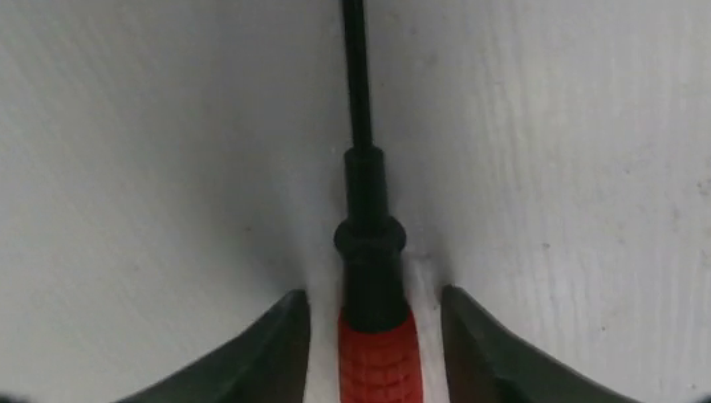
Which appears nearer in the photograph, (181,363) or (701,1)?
(701,1)

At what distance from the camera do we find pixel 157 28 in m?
0.12

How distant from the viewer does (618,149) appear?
0.427 feet

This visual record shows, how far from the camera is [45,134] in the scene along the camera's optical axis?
0.421ft

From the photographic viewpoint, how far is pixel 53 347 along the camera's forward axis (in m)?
0.16

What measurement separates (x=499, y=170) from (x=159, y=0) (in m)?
0.08

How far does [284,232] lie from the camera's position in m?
0.14

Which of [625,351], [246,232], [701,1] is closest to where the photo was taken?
[701,1]

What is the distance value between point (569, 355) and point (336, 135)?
0.10 metres

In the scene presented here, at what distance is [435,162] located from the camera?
13.2cm

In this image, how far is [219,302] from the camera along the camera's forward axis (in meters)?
0.15

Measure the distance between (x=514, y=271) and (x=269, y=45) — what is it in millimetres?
82

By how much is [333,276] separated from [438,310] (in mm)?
31

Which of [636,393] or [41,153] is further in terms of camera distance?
[636,393]

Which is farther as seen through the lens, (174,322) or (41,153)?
(174,322)

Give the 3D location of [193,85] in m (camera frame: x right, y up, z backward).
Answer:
(-0.034, 0.024, -0.123)

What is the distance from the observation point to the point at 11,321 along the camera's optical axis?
155mm

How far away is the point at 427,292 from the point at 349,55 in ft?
0.22

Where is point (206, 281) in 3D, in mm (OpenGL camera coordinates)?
(-38, -21, -149)

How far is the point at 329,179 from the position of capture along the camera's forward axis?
0.438ft

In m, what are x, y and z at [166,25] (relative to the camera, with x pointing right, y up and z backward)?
(-0.037, 0.035, -0.117)

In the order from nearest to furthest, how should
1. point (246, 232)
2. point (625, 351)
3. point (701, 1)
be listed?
point (701, 1) → point (246, 232) → point (625, 351)

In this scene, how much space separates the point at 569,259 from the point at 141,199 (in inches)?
4.22
